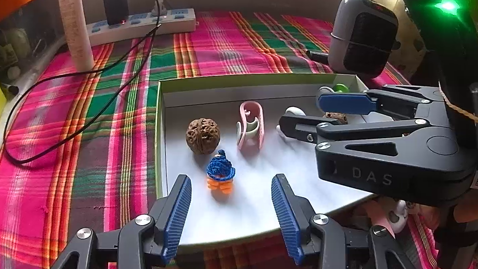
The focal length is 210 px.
Query: To pick up the walnut at (203, 131), how wide is it across?
Result: 3 cm.
Query: In the actual world, the pink clip at (252, 125) is how far from the tray at (218, 218)?
Result: 9 cm.
